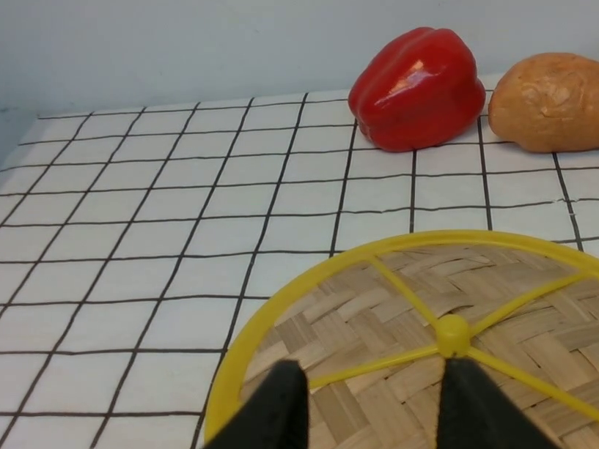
(1) The surface at (510,5) to the lid at (531,351), how far in m? A rough figure will do.
Solution: 0.34 m
(2) What's the camera depth reading for the lid at (531,351) in m? A rough figure will do.
Solution: 0.28 m
(3) Okay, the surface at (59,307) versus the surface at (498,265): which one's closer to the camera?
Solution: The surface at (498,265)
